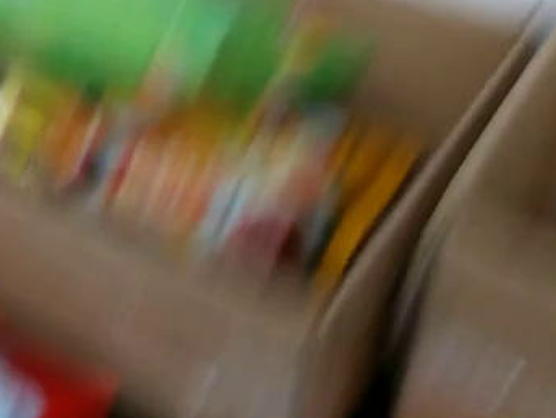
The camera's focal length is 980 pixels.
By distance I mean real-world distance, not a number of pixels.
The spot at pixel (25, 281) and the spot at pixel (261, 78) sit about 0.155 m from each other.
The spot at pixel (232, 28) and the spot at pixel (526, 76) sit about 0.150 m from each other.
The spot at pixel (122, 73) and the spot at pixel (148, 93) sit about 0.015 m from each other.
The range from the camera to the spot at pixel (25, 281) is 0.411 m.
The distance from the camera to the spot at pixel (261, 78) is 0.482 m.
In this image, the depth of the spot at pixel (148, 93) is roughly 0.459 m.
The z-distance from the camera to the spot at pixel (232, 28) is 0.466 m.
